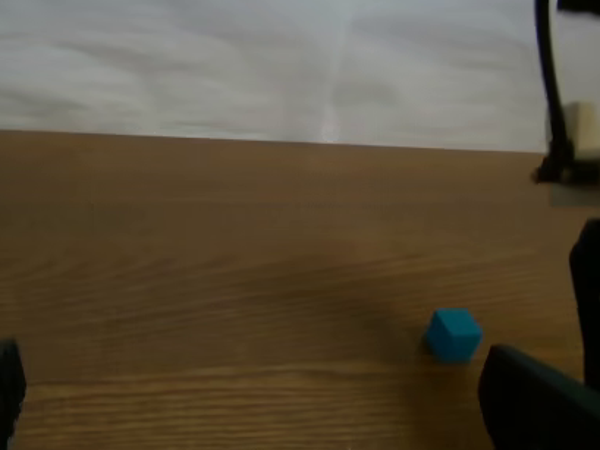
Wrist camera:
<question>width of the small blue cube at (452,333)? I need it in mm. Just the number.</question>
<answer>39</answer>
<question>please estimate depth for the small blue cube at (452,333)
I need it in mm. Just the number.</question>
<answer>337</answer>
